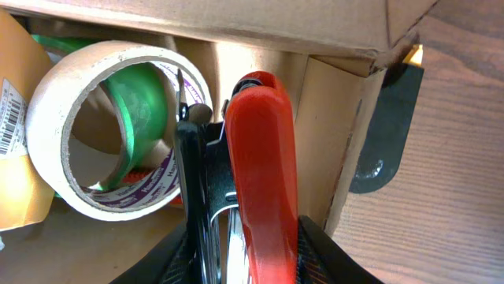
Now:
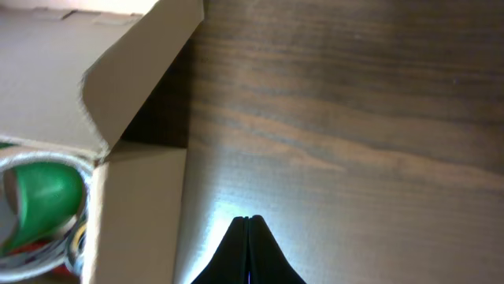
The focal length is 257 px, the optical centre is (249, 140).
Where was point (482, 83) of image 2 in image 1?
out of view
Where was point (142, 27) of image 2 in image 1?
out of view
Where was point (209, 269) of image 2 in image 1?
on the gripper
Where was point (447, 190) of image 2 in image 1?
out of view
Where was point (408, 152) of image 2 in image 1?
out of view
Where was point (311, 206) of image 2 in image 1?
[447, 127]
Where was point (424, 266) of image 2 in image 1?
out of view
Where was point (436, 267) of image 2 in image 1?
out of view
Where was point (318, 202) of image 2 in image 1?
[457, 122]
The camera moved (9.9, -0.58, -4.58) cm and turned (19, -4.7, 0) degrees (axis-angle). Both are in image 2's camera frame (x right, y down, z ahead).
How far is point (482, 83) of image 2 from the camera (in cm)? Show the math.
In image 1: out of view, so can't triangulate
Depth by eye ≈ 17.9 cm
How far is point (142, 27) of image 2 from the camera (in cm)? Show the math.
In image 1: out of view, so can't triangulate
Depth by eye ≈ 12.3 cm
